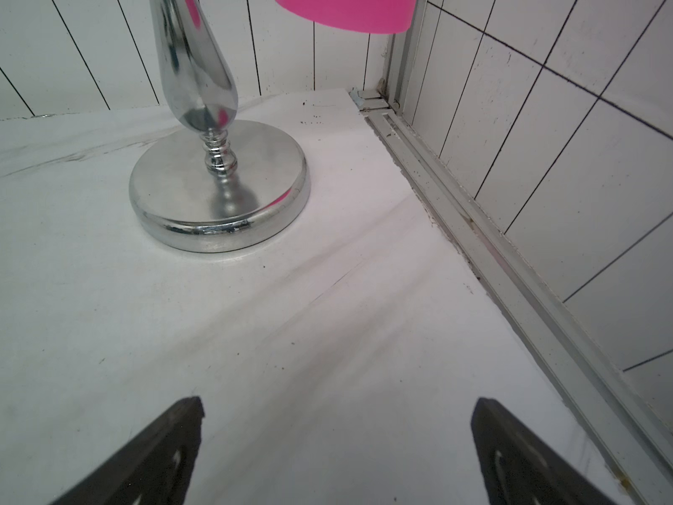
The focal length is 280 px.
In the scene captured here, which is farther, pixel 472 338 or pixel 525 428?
pixel 472 338

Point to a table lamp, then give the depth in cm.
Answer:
(218, 187), 23.1 cm

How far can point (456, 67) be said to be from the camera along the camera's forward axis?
32.9 centimetres

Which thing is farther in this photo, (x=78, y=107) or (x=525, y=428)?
(x=78, y=107)

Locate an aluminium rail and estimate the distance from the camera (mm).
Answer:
(492, 245), 239 mm

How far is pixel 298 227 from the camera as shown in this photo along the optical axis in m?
0.235

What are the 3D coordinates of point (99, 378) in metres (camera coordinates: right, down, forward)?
(-0.133, 0.066, 0.160)

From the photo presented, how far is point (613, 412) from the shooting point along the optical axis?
0.165 metres

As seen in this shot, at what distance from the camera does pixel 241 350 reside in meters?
0.173

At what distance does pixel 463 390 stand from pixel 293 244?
0.148 meters

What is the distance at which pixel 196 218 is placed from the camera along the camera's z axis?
0.694ft

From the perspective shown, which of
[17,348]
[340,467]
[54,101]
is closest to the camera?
[340,467]

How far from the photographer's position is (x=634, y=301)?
20.8 centimetres

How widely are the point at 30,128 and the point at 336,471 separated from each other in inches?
17.57

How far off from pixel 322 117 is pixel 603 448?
36.4 centimetres

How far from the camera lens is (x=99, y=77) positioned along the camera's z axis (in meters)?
0.334

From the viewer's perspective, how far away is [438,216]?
25.8cm

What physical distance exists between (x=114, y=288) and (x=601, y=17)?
38.8cm

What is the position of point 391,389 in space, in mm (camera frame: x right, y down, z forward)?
(32, 73, 163)
